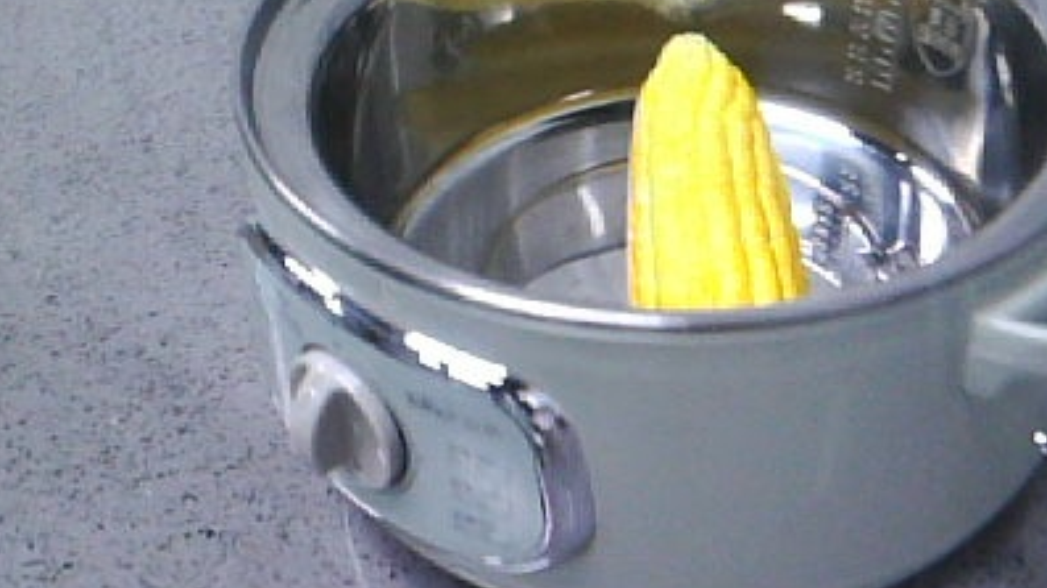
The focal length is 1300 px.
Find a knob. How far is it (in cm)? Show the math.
Pixel: (341, 425)
Endpoints: (290, 376), (396, 482)
Span in the image = √((396 − 290)² + (482 − 376)²) = 150 px
Actual span ≈ 3.8 cm
Distance = focal length × actual span ÷ span in the image = 1300 × 3.8 ÷ 150 = 32.9 cm
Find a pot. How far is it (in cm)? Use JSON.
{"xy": [623, 465], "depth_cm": 30.0}
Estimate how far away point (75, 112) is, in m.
0.577
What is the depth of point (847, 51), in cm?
42.9
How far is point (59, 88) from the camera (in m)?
0.591
